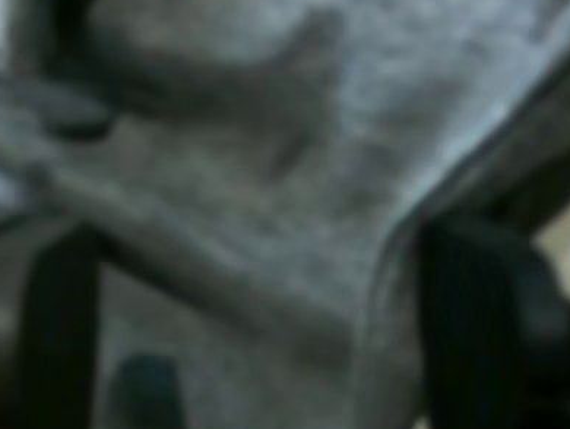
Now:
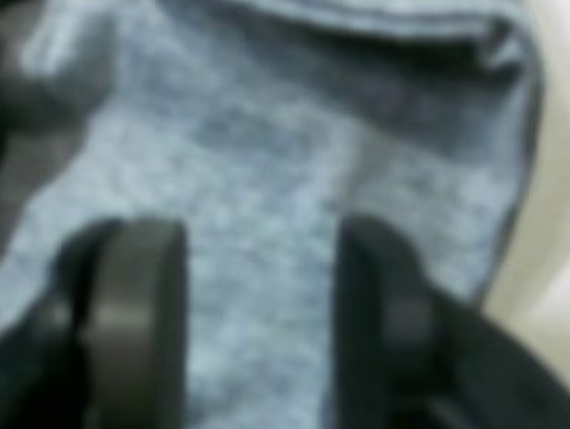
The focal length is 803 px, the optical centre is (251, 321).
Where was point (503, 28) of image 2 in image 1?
out of view
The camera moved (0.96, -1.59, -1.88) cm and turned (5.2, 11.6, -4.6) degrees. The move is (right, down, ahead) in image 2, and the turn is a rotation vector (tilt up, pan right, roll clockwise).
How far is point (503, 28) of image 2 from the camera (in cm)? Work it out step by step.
Match in image 1: out of view, so can't triangulate
Estimated depth ≈ 12.3 cm
